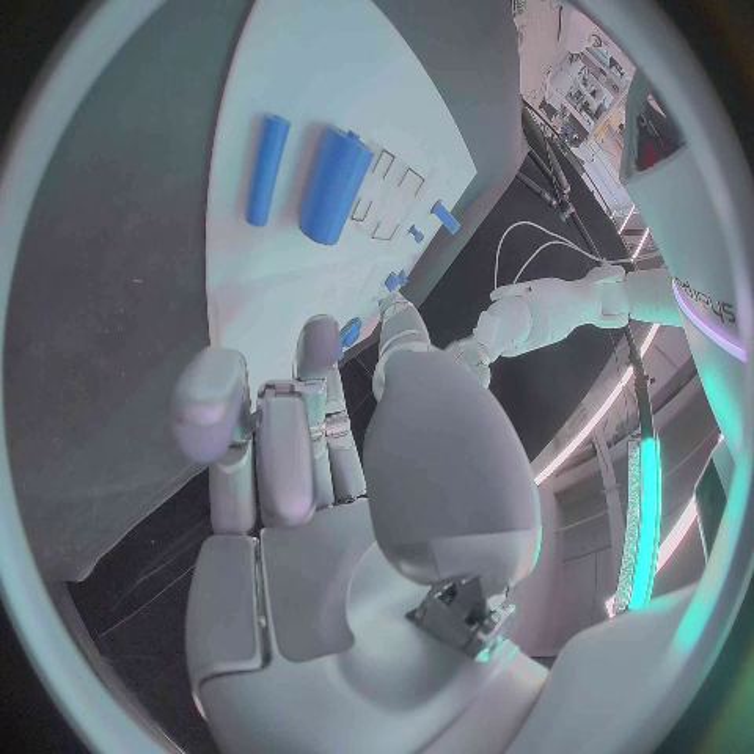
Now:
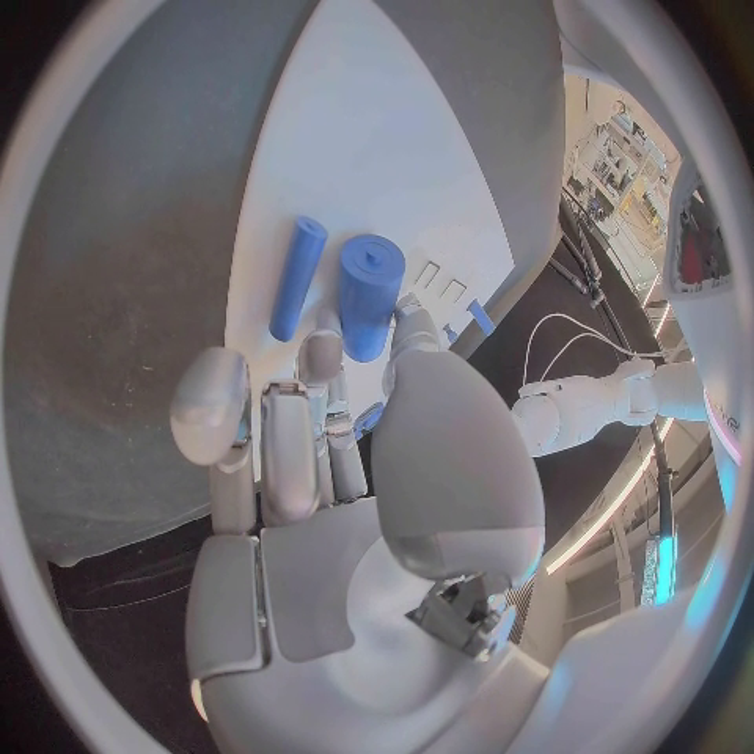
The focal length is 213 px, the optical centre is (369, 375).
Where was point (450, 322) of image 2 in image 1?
[415, 224]
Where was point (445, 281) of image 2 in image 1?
[401, 171]
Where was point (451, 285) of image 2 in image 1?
[407, 174]
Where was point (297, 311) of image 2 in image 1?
[269, 192]
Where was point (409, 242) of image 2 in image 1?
[364, 136]
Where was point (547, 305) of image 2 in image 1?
[516, 216]
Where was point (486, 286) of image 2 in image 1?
[449, 188]
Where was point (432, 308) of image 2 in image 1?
[393, 199]
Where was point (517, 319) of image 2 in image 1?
[487, 232]
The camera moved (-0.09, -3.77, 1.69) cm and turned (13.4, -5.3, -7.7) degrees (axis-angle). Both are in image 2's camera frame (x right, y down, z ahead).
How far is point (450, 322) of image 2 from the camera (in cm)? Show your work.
In image 1: (415, 224)
Lens distortion: too large to triangulate
Depth by eye ≈ 27.6 cm
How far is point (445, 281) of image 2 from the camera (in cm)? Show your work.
In image 1: (401, 171)
Lens distortion: too large to triangulate
Depth by eye ≈ 16.5 cm
